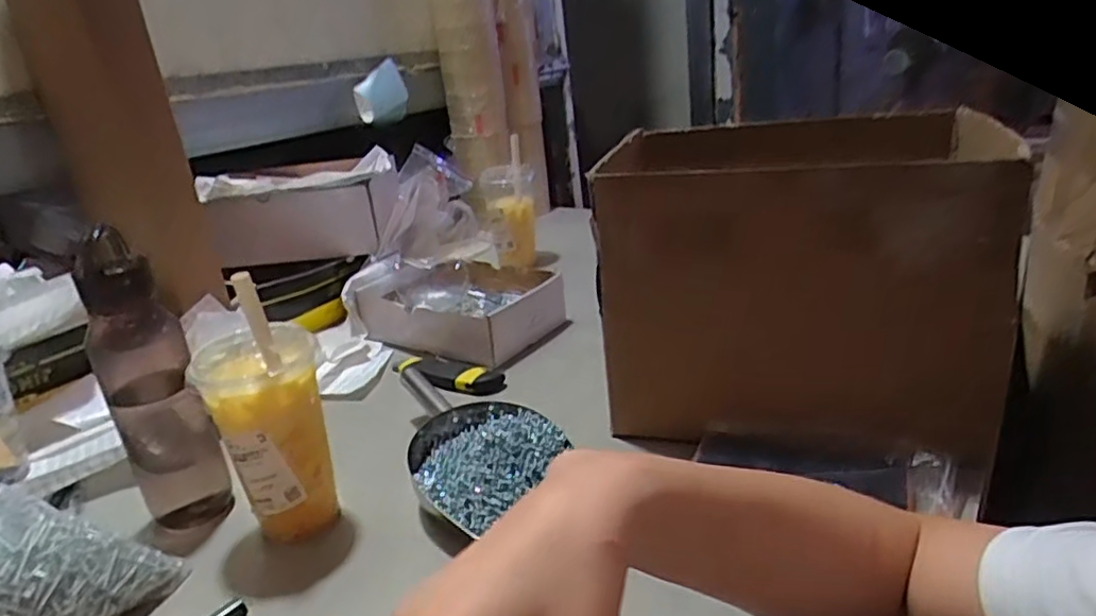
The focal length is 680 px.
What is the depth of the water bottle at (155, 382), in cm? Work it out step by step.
Opposite edges: (97, 224), (199, 526)
Physical size ≈ 25.8 cm
Size in the image = √((199 − 97)² + (526 − 224)²) = 319 px
Depth = focal length × physical size ÷ size in the image = 680 × 25.8 ÷ 319 = 55.0 cm
